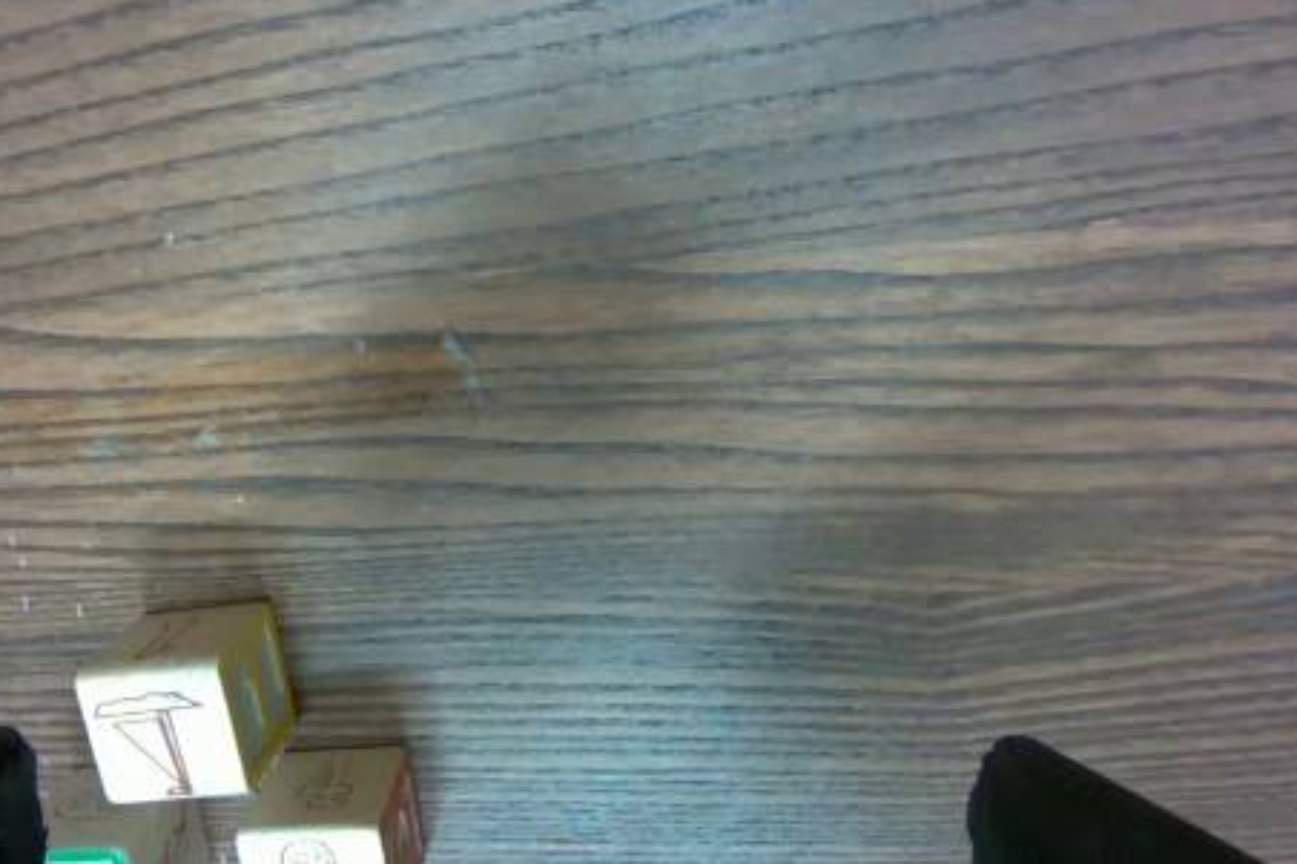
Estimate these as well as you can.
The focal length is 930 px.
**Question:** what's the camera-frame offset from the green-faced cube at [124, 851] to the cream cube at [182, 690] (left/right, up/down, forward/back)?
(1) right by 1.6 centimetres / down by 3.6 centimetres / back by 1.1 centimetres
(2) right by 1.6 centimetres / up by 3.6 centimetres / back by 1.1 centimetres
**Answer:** (2) right by 1.6 centimetres / up by 3.6 centimetres / back by 1.1 centimetres

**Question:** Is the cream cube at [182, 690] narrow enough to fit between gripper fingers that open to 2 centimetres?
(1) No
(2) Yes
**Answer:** (1) No

